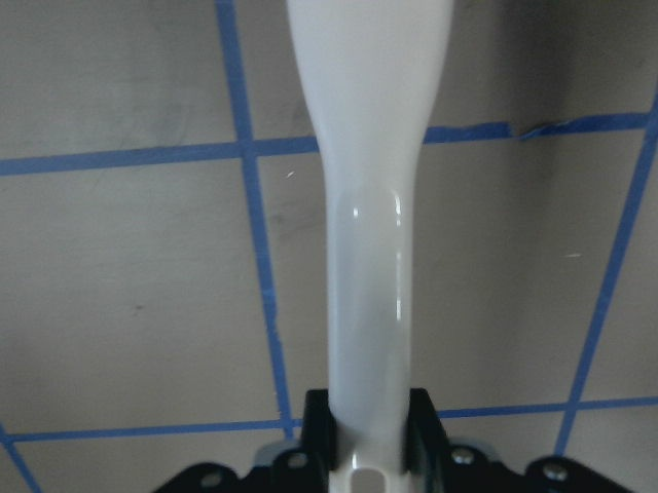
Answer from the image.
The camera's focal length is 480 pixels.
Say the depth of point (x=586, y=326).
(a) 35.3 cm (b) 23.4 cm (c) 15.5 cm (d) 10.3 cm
a
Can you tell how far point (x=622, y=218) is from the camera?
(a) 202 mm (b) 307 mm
b
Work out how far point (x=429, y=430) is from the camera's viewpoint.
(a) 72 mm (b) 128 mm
b
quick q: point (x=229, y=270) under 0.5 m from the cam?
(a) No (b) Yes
b
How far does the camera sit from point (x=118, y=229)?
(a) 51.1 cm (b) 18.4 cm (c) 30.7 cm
c
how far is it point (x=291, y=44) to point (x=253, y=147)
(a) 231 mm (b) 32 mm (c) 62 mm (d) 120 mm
c
